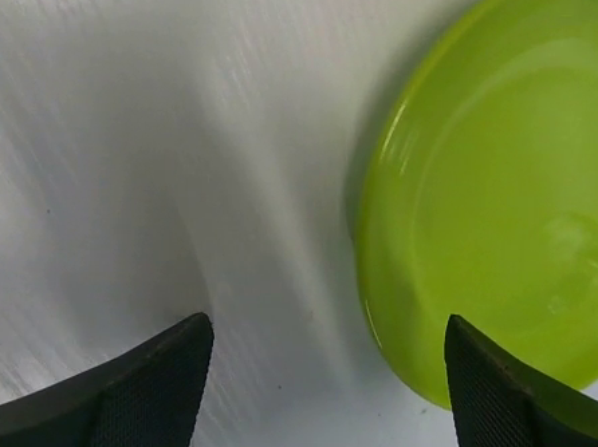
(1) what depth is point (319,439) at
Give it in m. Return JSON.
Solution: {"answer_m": 0.180}
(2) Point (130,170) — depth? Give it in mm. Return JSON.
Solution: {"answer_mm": 137}
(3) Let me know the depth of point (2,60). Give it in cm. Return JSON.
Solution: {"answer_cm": 12.4}
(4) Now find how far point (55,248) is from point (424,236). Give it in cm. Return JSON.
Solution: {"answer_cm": 10.5}
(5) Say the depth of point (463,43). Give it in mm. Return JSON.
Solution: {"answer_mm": 145}
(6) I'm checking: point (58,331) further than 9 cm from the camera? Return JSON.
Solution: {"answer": true}
